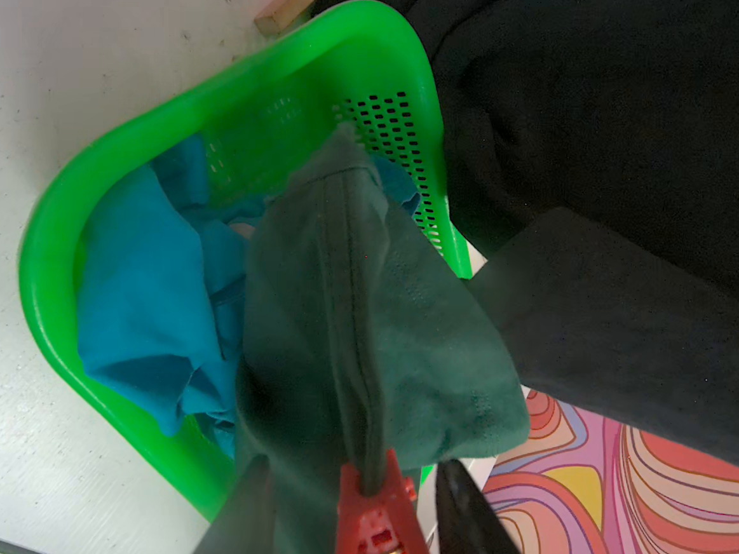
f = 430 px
Q: What distance separates the spot at pixel 717,449 from the camera? (in cm) Leave out the unit.
A: 17.7
Q: Could you estimate how far the turquoise t-shirt at 140,293 is from the camera? (in cm) Leave out the unit.
A: 18.1
Q: camera-to-spot at pixel 56,94 minus camera-to-red clothespin at 373,517? (in cm) Leave out the unit.
A: 12.9
Q: What is the distance between the camera and the spot at pixel 53,300? (in cm) Leave out the unit.
A: 15.8
Q: Of the two, the spot at pixel 650,491 and the spot at pixel 581,79, which one is farther back?
A: spot at pixel 650,491
